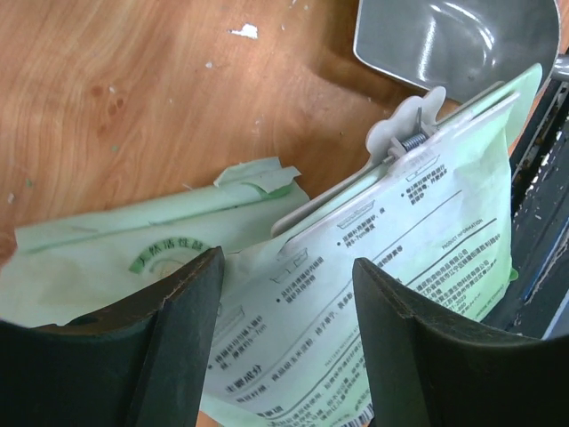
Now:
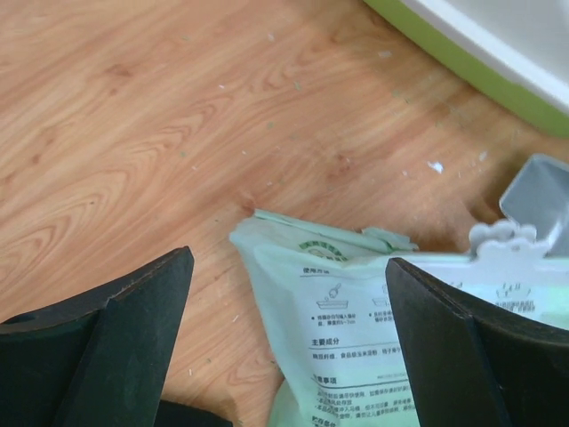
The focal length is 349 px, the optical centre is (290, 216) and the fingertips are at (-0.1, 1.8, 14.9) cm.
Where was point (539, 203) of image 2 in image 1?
[395, 22]
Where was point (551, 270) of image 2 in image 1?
[453, 128]
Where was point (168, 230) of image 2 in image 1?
out of view
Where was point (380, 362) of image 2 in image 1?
[319, 348]
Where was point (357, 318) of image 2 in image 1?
[265, 317]
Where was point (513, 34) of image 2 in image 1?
out of view
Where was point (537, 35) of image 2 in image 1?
out of view
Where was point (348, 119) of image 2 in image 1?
[62, 13]
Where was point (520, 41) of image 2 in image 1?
out of view
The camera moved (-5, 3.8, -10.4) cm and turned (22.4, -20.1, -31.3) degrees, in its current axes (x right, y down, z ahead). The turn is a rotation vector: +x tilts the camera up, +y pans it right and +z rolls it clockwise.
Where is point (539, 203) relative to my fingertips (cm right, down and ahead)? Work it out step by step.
Match in image 1: (395, 22)
Lens distortion: small
With the camera's turn undone = (395, 22) rotated by (-22.4, 20.1, 31.3) degrees = (592, 271)
Disparity in y = 271 - 203 = 68 px
Pixels from centre = 271 - 216 = 55 px
Depth = (focal length * move down - pixels from centre * move ahead) / disparity = (349 * 3.8 - 55 * (-10.4)) / 68 = (1326.2 - (-572)) / 68 = 1898.2 / 68 = 27.9 cm
Right of the camera ≈ 20.3 cm
Down from the camera ≈ -1.1 cm
Offset = (right, down, depth) - fingertips = (20.3, -1.1, 27.9) - (-0.1, 1.8, 14.9) = (20.4, -2.9, 13.0) cm
Between the fingers? no
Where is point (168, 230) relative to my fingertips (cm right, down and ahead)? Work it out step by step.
Match in image 1: out of view, so can't triangulate
Depth by eye ≈ 31.4 cm
Right of the camera = (x - centre x) * depth / focal length = (168 - 290) * 31.4 / 349 = -11.0 cm
Down from the camera = (y - centre y) * depth / focal length = (230 - 216) * 31.4 / 349 = 1.3 cm
Offset = (right, down, depth) - fingertips = (-11.0, 1.3, 31.4) - (-0.1, 1.8, 14.9) = (-10.9, -0.5, 16.5) cm
Between the fingers? no
